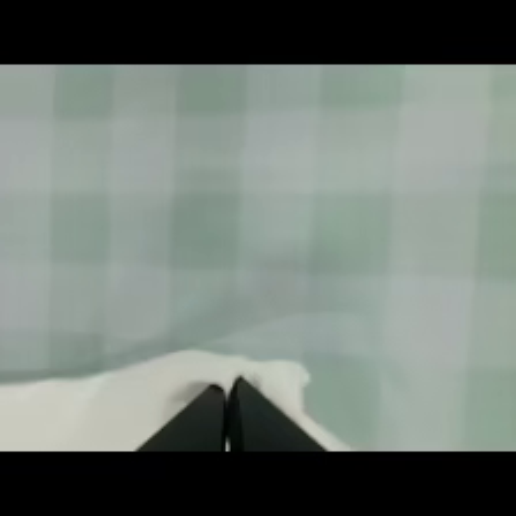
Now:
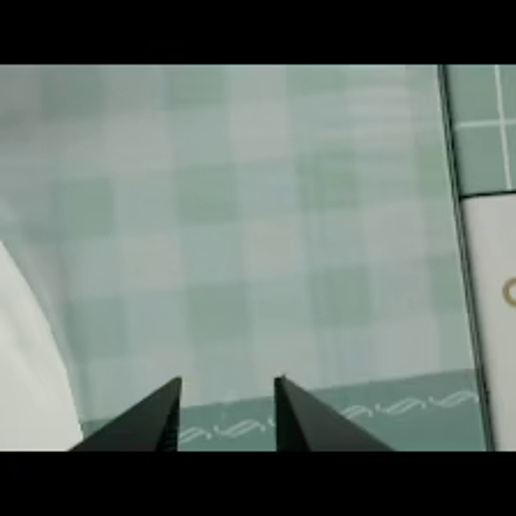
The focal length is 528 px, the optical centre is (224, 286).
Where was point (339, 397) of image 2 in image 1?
out of view
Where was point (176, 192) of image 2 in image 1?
out of view
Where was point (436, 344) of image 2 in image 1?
out of view
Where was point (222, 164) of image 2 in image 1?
out of view
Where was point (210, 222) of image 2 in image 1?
out of view
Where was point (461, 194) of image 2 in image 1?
out of view
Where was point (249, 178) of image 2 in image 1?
out of view
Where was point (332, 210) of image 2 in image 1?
out of view
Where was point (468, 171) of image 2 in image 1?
out of view
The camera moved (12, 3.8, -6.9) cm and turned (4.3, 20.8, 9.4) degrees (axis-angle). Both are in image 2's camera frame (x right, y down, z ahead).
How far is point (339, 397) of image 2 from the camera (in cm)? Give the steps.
In image 1: out of view, so can't triangulate
Depth by eye: about 36.6 cm
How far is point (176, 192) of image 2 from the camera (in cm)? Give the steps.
In image 1: out of view, so can't triangulate
Depth by eye: about 36.1 cm
